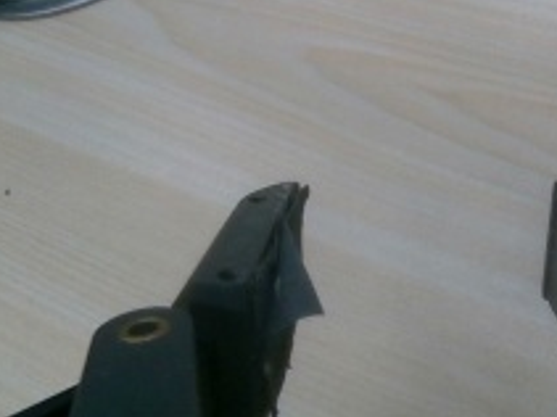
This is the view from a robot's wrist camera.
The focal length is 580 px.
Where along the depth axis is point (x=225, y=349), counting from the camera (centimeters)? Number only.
7.5
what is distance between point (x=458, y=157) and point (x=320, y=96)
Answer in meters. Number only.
0.054
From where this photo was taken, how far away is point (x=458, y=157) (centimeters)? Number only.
17.9
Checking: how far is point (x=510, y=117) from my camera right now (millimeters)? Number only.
178
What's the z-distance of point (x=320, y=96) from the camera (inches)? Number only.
8.0
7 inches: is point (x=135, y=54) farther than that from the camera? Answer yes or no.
yes
